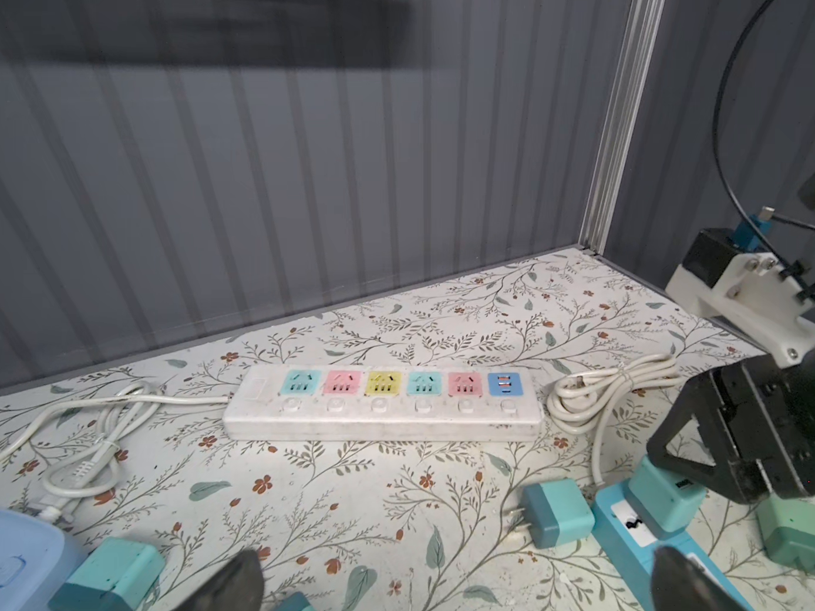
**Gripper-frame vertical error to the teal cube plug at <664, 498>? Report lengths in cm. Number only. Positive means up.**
-12

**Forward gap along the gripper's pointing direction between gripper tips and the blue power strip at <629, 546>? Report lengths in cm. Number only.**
13

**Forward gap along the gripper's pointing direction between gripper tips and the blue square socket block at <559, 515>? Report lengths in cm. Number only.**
15

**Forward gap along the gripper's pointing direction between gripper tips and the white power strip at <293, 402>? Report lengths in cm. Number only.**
26

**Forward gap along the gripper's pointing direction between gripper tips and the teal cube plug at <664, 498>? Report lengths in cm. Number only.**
14

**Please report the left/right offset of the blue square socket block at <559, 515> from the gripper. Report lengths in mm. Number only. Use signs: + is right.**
82

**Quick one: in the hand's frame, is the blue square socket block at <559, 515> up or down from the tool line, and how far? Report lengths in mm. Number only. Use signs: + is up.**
-158

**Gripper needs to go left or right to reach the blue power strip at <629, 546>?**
right

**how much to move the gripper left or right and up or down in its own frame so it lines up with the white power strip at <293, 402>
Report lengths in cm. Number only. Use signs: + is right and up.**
[-15, -13]

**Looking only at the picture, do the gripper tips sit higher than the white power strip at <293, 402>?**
no

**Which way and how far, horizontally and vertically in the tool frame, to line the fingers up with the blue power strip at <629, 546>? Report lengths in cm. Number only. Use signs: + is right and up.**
[13, -16]

